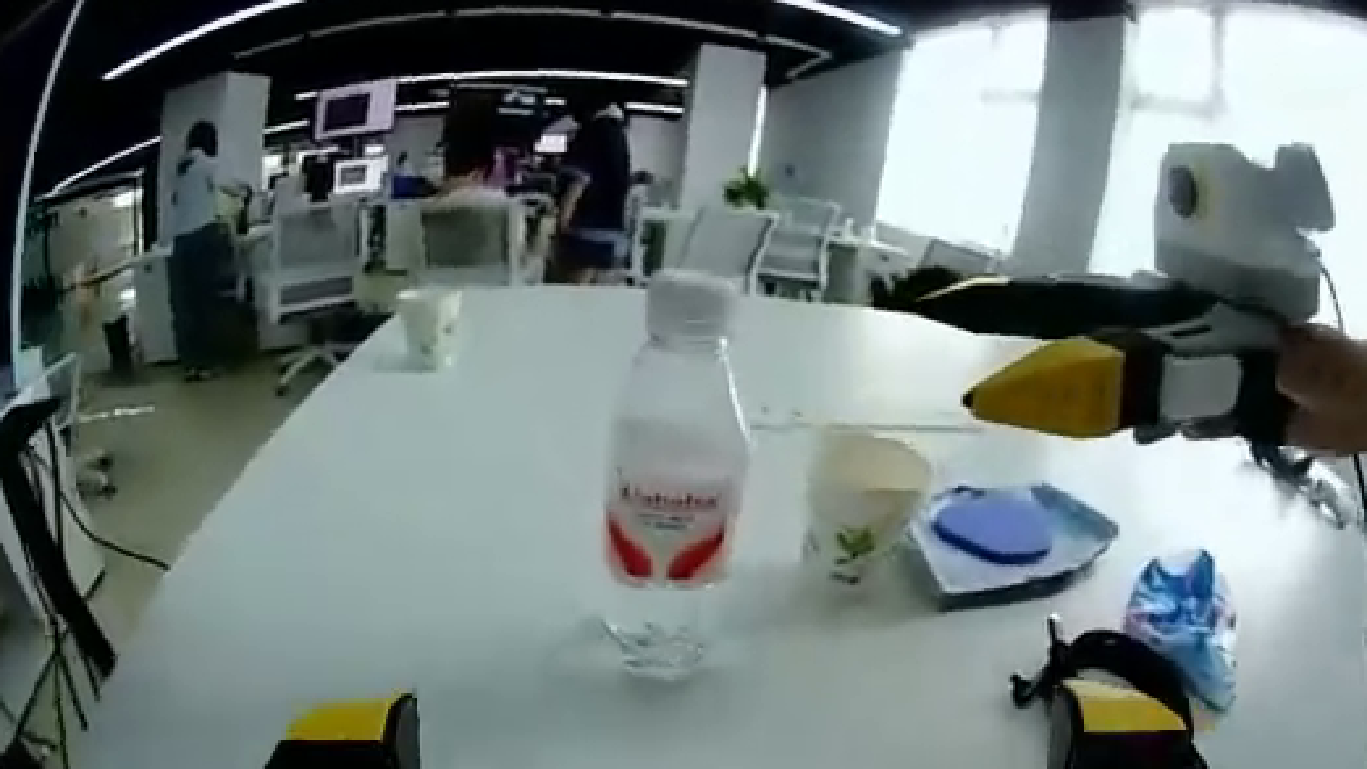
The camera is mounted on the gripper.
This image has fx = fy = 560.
Question: A person stands across from the camera looking straight at it. To that person, is the small white cup seen at column 428, row 321 on the right or left side of the paper cup seen at column 861, row 510? Return JSON.
Answer: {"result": "right"}

Question: Were the crumpled blue-white packet seen at column 1182, row 610 and the small white cup seen at column 428, row 321 swapped, would the camera then see the crumpled blue-white packet seen at column 1182, row 610 to the right or left of the small white cup seen at column 428, row 321? Return JSON.
Answer: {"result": "left"}

Question: A lid slides in horizontally and hides the paper cup seen at column 861, row 510 only after hiding the crumpled blue-white packet seen at column 1182, row 610. From which side of the image does it enter: right or left? Return JSON.
Answer: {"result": "right"}

